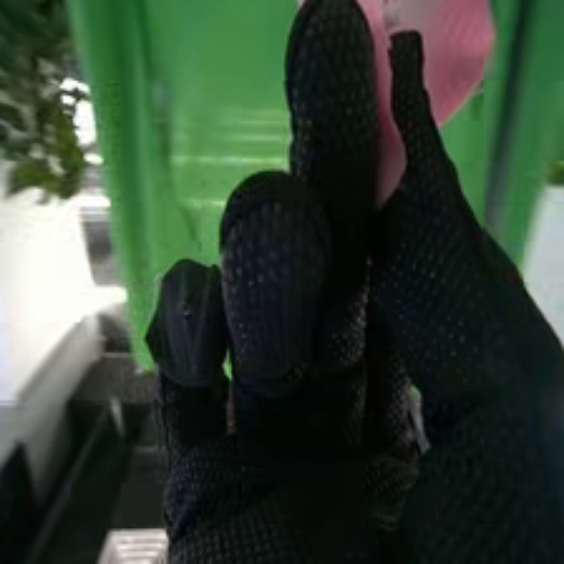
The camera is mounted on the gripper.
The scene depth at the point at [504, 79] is 0.98 m.
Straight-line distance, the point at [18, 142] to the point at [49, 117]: 0.23 m.
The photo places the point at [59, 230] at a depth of 2.74 m.
